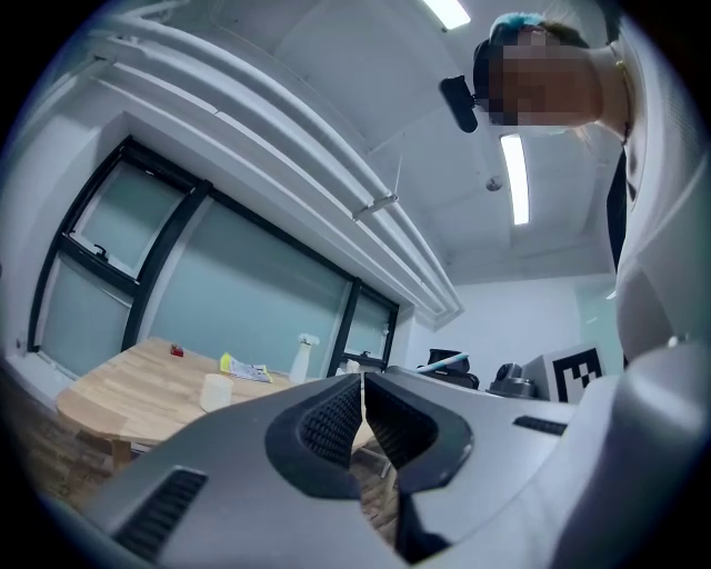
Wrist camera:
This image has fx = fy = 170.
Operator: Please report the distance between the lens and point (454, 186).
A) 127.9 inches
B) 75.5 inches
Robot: B
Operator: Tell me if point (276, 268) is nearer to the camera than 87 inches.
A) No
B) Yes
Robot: B
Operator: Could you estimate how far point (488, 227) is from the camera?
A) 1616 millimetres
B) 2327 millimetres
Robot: B
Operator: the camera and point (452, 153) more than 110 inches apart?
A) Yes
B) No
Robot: B
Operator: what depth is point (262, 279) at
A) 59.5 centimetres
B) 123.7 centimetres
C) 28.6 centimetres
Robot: B
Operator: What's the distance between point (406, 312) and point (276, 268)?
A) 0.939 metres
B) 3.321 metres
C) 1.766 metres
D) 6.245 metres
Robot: C
